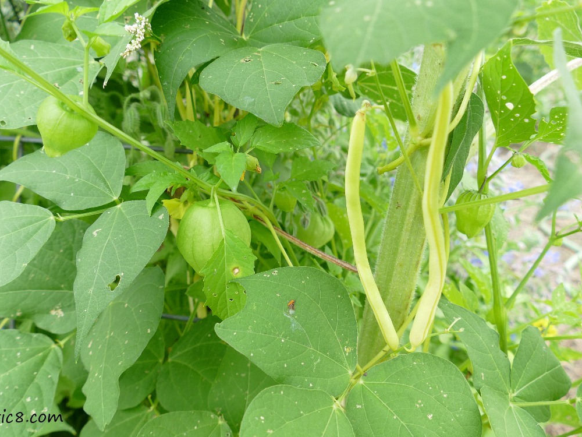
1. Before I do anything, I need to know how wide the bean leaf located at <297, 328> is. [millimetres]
The bean leaf located at <297, 328> measures 60 millimetres across.
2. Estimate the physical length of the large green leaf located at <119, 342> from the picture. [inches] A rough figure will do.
The estimated length of the large green leaf located at <119, 342> is 4 inches.
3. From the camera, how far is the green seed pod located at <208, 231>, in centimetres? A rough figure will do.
The range from the camera to the green seed pod located at <208, 231> is 29 centimetres.
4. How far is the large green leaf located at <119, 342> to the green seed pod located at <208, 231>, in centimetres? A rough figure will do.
The large green leaf located at <119, 342> and the green seed pod located at <208, 231> are 11 centimetres apart.
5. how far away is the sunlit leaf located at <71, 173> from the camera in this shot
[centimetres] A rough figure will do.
From where the picture was taken, the sunlit leaf located at <71, 173> is about 34 centimetres away.
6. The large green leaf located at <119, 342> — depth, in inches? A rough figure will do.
Seen from the camera, the large green leaf located at <119, 342> lies at a depth of 13 inches.
